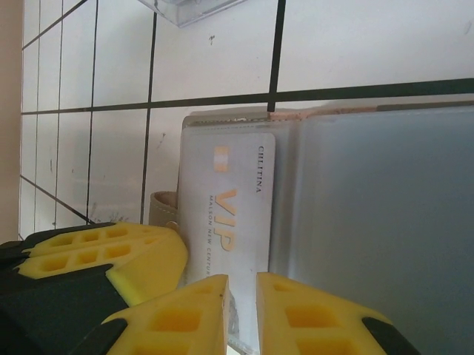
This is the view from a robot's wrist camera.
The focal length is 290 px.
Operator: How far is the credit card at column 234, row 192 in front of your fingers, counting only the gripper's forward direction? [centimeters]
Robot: Estimated 3.9cm.
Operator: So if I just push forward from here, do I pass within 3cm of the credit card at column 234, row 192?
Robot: yep
